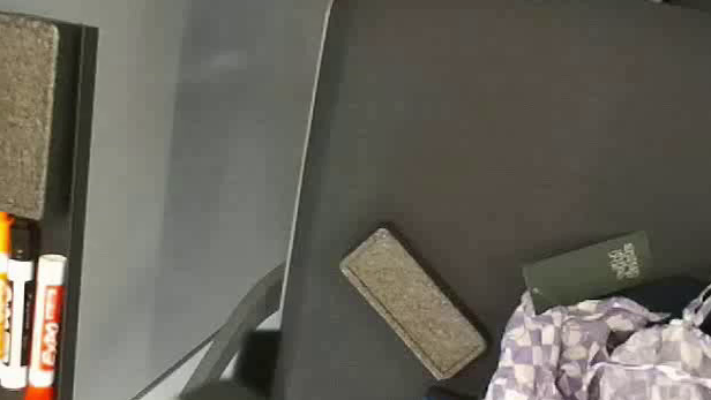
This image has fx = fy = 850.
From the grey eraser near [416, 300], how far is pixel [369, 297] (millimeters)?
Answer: Taking depth into account, the grey eraser near [416, 300] and pixel [369, 297] are 37 millimeters apart.
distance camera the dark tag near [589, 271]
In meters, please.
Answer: The dark tag near [589, 271] lies at roughly 0.644 meters from the camera.
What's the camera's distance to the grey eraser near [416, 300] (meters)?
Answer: The distance from the camera to the grey eraser near [416, 300] is 0.663 meters.
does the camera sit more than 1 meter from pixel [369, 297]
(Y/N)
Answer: N
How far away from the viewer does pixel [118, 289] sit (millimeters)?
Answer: Pixel [118, 289] is at a depth of 840 millimeters.
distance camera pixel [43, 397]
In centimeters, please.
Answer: From the viewpoint of this photo, pixel [43, 397] is 59.3 centimeters away.
